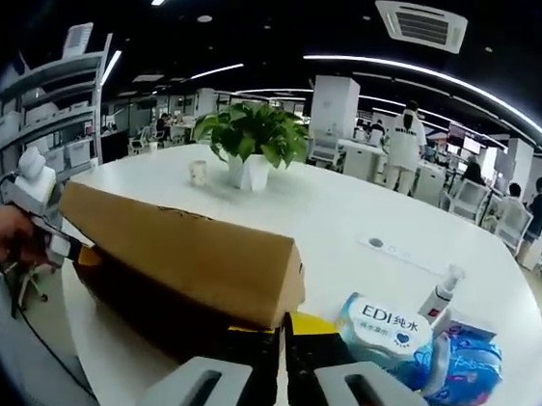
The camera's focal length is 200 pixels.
Work out how far the point at (409, 315) is from the point at (335, 144). Answer in cm. A rough figure will do. Just the number. 325
how far is it the point at (326, 141) to the point at (395, 207)
Answer in cm. A rough figure will do. Just the number. 274
how far away is the point at (354, 247) from the camera in this shot
Answer in cm. A rough figure will do. Just the number. 43
